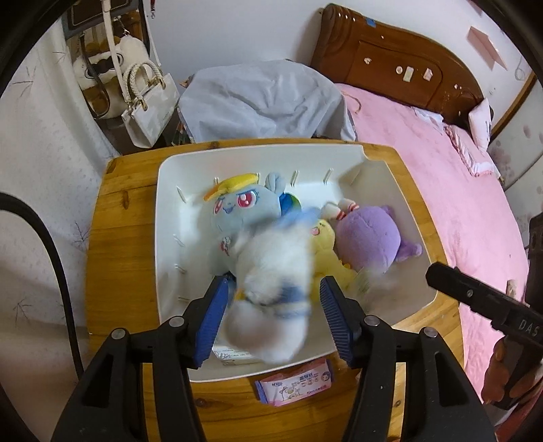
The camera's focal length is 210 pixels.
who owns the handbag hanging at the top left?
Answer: can't tell from the photo
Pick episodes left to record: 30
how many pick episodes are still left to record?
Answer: There are 30 episodes left to record.
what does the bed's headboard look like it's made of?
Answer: brown wood
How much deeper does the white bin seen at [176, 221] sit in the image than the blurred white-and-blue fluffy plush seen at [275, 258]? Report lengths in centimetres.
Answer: Roughly 8.1 cm
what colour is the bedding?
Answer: pink
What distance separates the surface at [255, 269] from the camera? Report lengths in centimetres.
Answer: Roughly 16.5 cm
